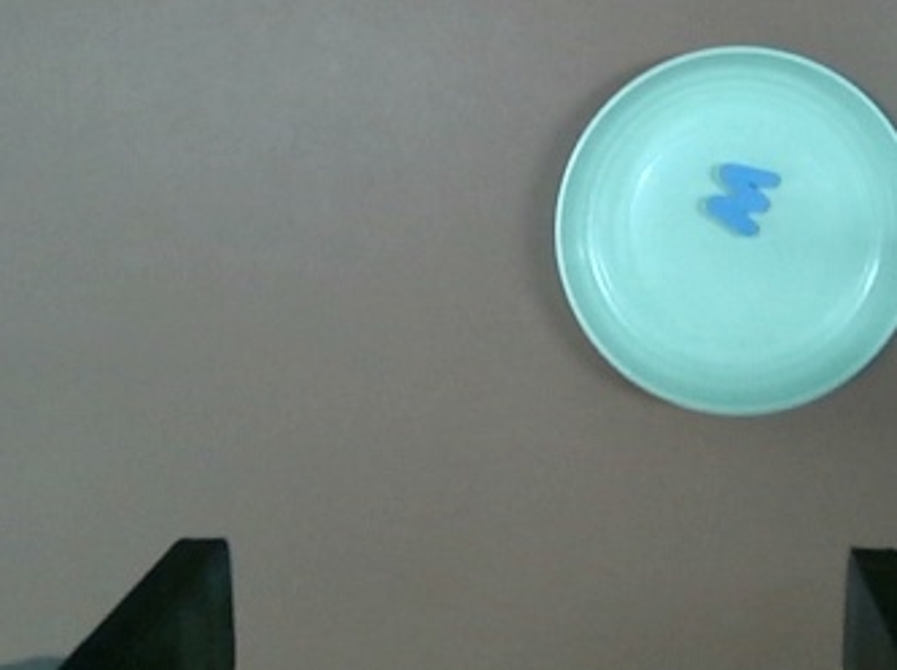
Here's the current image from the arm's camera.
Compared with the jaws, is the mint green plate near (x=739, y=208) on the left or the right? right
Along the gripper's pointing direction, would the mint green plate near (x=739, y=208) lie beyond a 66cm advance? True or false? False
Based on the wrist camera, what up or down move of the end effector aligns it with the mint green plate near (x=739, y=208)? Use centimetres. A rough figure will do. 2 up
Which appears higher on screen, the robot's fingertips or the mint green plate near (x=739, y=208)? The mint green plate near (x=739, y=208)
